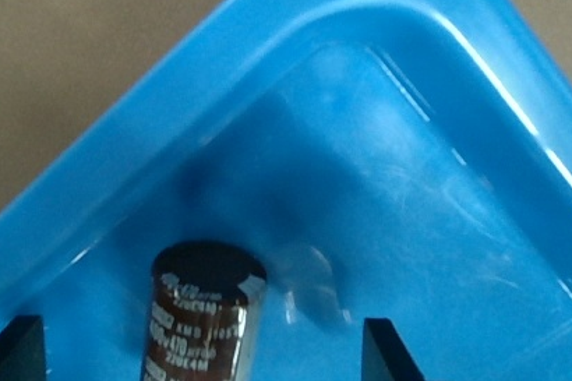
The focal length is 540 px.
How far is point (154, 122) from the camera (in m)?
0.11
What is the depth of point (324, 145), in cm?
14.3
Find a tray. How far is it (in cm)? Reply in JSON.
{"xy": [364, 123], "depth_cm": 14.2}
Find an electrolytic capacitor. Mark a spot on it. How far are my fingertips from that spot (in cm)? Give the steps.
Where the fingertips would meet: at (203, 347), depth ≈ 16.4 cm
Electrolytic capacitor: at (209, 286), depth ≈ 13.0 cm
Forward = object depth − fingertip depth = 13.0 − 16.4 = -3.4 cm
Right of the fingertips ≈ 0.4 cm
Down from the fingertips ≈ -2.8 cm
Total distance = √(forward² + right² + down²) = √((-3.4)² + 0.4² + (-2.8)²) = 4.4 cm
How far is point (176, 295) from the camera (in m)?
0.13
